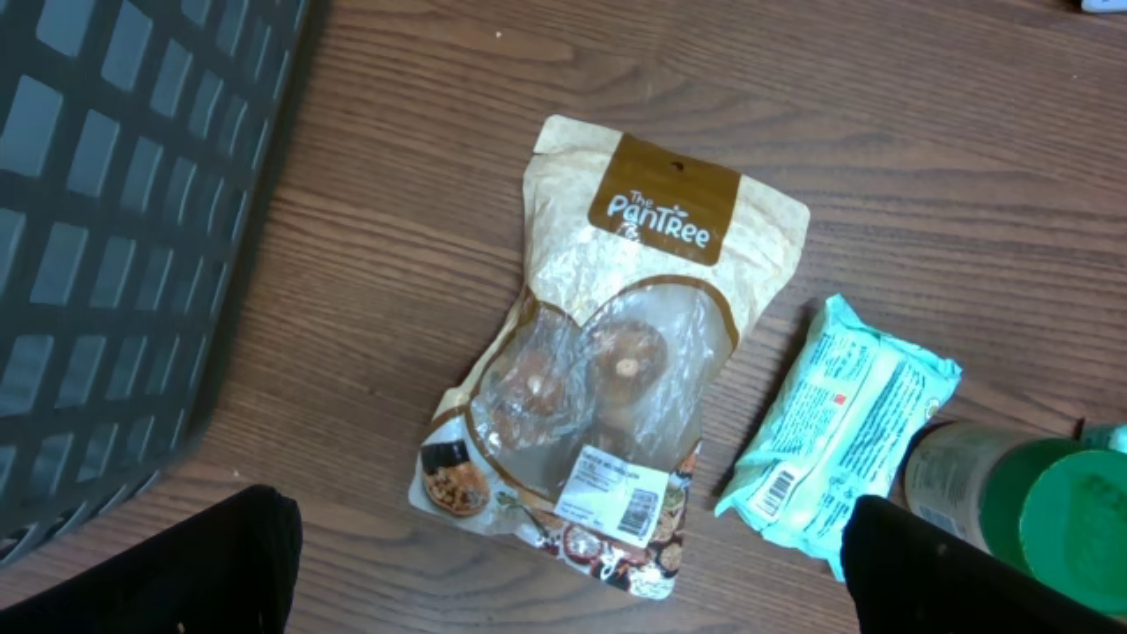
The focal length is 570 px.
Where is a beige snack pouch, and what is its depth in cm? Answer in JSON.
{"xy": [662, 238], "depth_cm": 28.5}
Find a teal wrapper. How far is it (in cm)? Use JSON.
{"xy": [867, 386], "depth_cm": 28.3}
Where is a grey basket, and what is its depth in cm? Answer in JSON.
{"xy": [150, 90], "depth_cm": 19.3}
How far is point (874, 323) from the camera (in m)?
0.313
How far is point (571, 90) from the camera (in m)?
0.324
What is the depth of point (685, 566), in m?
0.309
